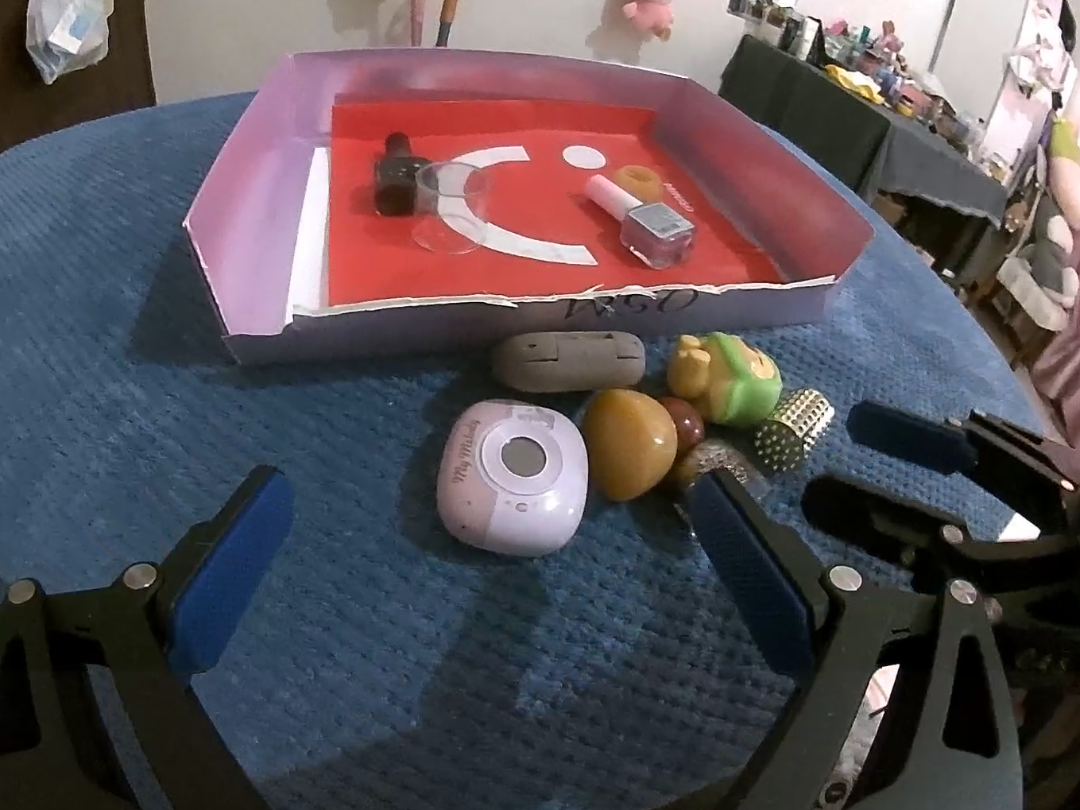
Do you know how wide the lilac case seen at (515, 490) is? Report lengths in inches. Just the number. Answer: 1.8
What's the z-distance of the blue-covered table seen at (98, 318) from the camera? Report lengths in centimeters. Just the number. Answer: 18.4
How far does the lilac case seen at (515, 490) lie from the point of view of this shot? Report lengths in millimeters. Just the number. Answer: 134
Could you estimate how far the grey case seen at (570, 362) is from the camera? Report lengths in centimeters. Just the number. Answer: 15.2
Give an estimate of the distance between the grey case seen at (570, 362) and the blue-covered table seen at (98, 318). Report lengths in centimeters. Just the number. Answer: 22.0
